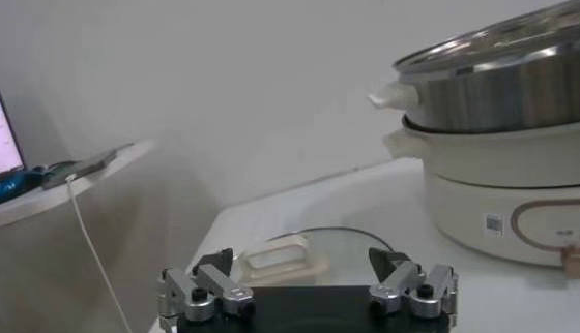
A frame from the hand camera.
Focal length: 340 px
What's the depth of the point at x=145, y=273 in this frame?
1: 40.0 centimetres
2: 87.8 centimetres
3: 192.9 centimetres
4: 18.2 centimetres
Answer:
2
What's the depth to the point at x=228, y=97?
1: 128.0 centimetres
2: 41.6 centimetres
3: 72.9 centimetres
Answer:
3
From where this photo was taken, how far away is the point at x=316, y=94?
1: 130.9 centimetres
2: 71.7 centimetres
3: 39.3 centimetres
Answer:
2
